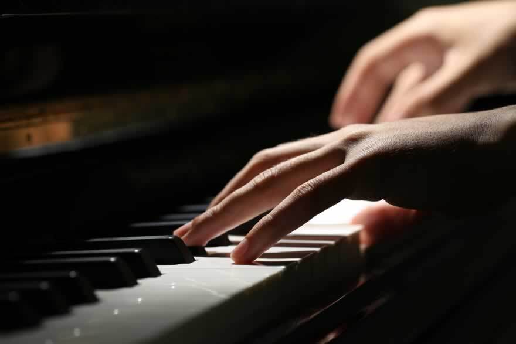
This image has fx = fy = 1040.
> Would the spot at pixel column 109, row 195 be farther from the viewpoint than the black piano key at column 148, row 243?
yep
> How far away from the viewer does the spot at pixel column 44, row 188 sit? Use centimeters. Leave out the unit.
64.2
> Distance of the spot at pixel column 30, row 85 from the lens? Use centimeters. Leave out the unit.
68.4
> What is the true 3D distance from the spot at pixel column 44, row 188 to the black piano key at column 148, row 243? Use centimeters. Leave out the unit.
11.1
